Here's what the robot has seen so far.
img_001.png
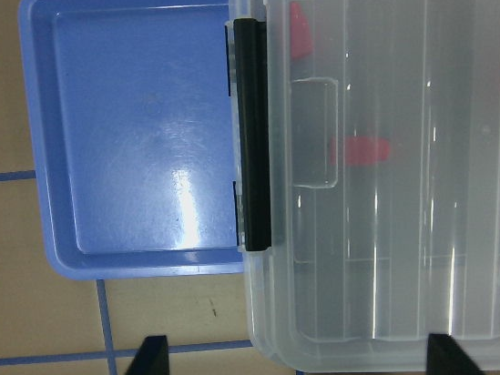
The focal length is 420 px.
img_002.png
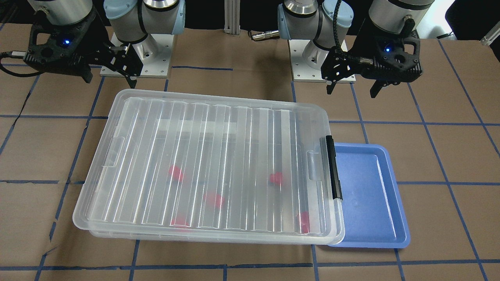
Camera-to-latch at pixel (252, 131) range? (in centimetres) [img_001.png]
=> 32.4
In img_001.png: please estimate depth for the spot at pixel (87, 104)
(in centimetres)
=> 50.0
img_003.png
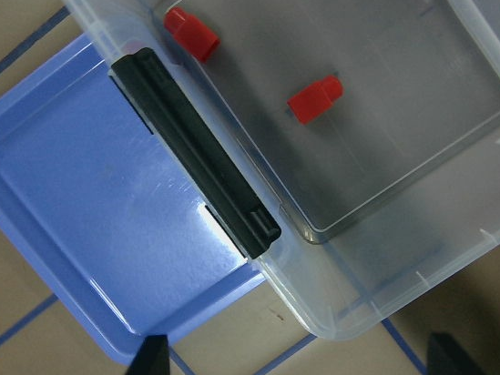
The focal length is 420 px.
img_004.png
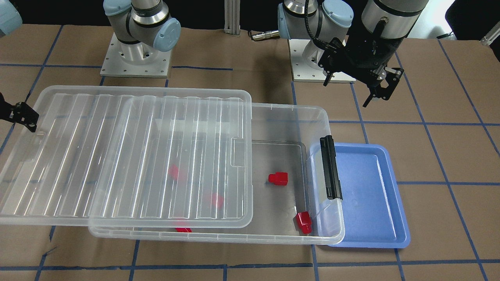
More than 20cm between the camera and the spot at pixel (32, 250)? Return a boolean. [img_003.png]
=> true
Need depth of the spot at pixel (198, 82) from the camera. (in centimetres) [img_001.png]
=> 49.1
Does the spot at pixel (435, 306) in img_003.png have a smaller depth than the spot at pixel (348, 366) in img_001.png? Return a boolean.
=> false
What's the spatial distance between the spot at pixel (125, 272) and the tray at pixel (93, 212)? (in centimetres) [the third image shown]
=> 8.3
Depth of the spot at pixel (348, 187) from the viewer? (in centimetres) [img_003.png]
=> 49.2
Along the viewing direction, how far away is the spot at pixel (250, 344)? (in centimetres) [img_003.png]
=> 53.2
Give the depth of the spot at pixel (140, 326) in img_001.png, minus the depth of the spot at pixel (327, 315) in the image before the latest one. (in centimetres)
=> 19.2
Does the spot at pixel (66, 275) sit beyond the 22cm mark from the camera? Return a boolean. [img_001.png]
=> true
